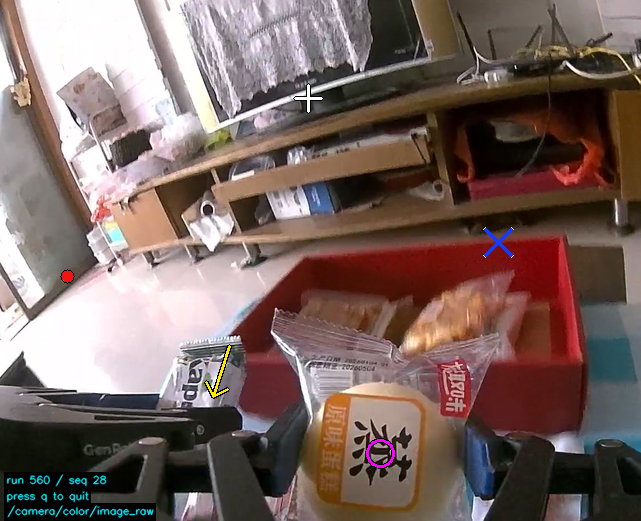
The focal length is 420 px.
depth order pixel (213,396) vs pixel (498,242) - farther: Pixel (498,242)
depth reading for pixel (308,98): 51 inches
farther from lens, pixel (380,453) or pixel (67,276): Pixel (67,276)
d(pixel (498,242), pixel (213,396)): 11 inches
